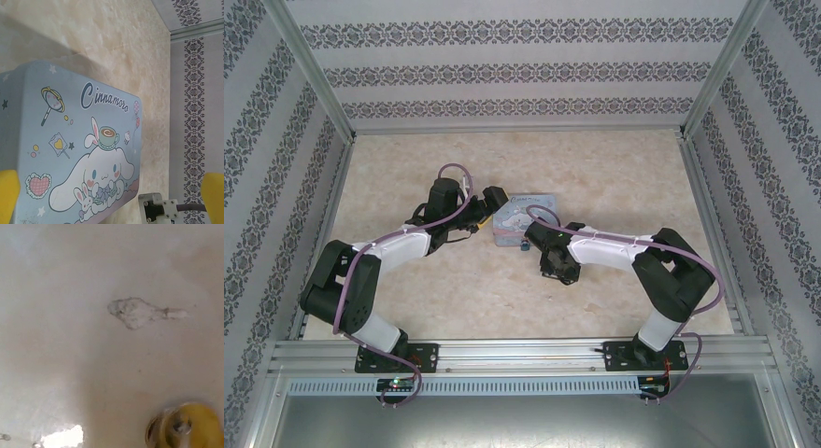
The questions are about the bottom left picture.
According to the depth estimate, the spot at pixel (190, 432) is 84 mm from the camera.
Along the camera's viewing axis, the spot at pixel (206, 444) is 84 mm out.
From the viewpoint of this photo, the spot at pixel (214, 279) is 73 mm away.
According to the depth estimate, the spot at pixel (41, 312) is 84 mm from the camera.
